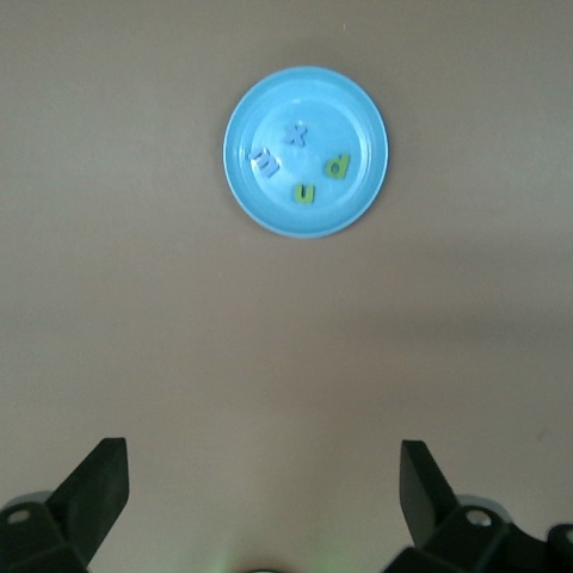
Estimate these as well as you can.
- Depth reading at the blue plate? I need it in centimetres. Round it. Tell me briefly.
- Close to 58 cm.
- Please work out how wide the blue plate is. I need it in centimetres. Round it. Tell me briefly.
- Approximately 20 cm.
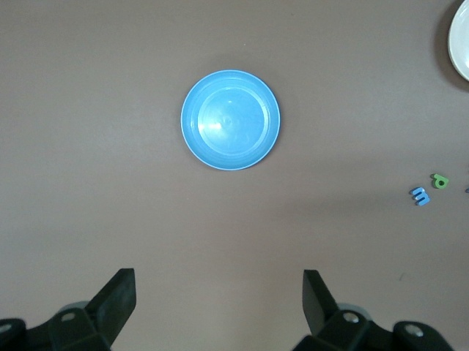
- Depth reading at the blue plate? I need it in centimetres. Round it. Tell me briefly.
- Close to 59 cm.
